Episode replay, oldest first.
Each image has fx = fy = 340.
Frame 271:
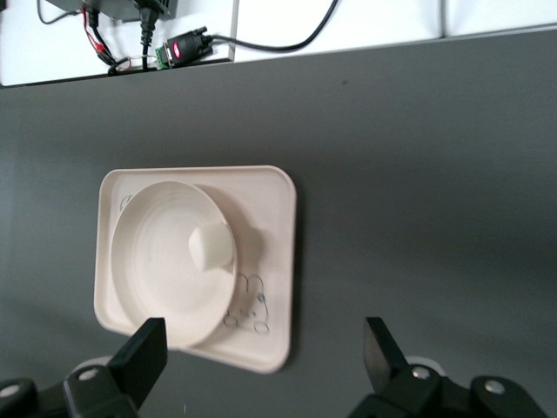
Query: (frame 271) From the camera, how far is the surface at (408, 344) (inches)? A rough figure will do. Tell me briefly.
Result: Depth: 12 inches.
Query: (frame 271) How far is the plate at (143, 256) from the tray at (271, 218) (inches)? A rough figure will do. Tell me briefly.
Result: Estimated: 8 inches.
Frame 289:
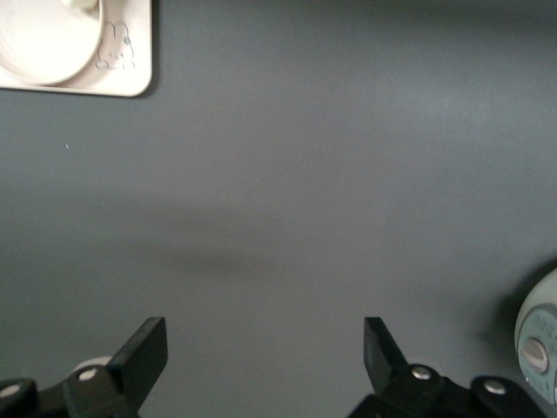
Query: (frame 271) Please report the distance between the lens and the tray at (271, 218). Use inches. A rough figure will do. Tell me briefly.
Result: Roughly 15 inches from the viewpoint.
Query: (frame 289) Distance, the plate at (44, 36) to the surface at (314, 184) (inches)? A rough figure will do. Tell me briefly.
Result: I'd say 18 inches.
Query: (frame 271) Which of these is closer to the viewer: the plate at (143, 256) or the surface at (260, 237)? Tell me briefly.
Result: Going with the surface at (260, 237).
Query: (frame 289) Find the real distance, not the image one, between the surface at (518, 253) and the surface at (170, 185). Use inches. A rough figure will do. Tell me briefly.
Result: Best guess: 20 inches.
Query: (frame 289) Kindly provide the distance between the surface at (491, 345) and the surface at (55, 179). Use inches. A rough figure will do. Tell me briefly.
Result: It's about 29 inches.
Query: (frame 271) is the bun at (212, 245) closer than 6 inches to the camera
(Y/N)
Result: N.
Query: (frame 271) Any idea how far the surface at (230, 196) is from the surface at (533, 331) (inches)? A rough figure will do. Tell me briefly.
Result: Roughly 12 inches in a straight line.
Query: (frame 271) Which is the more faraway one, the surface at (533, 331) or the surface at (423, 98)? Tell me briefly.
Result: The surface at (423, 98) is further away.
